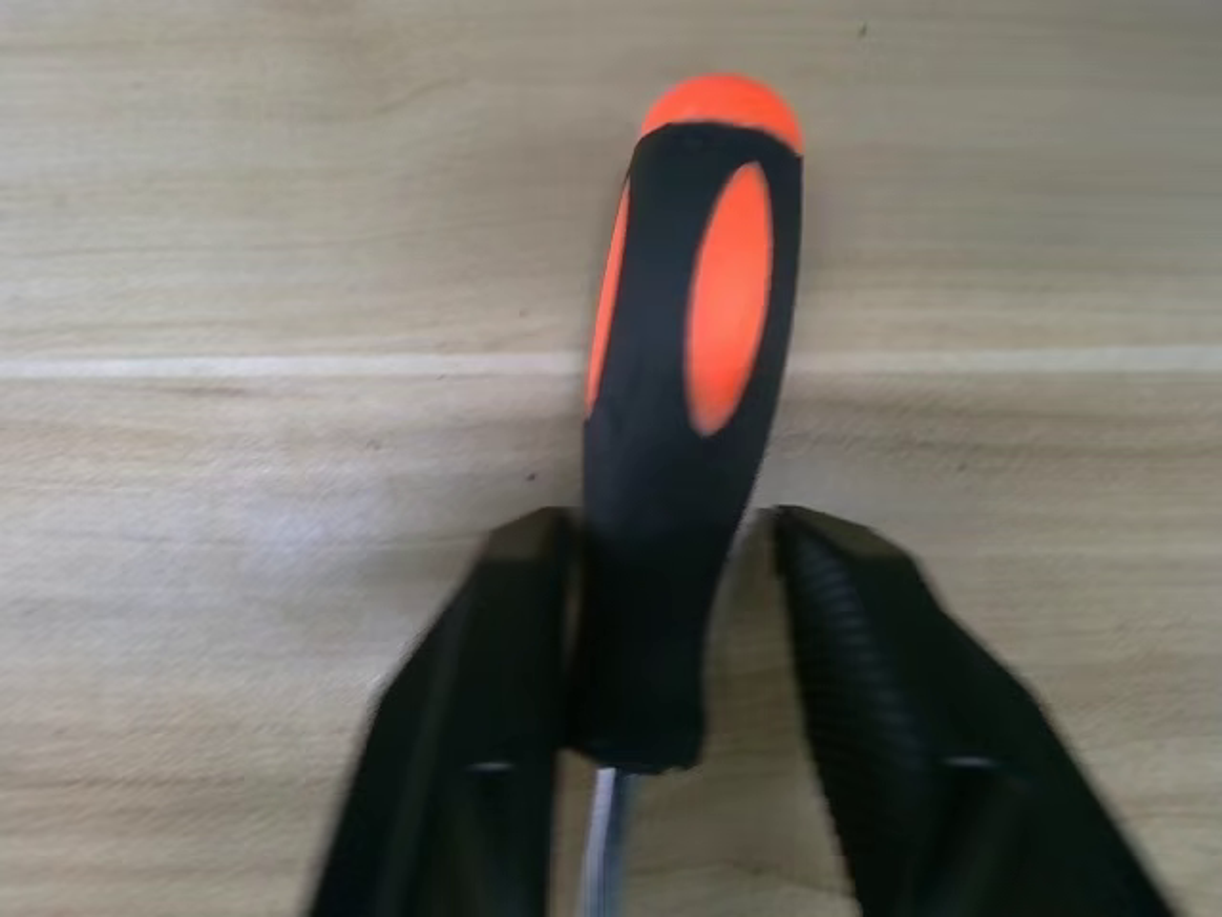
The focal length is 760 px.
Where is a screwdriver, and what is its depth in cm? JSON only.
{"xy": [694, 316], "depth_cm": 9.3}
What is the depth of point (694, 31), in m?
0.118
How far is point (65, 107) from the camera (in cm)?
11.3
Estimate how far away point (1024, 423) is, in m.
0.112
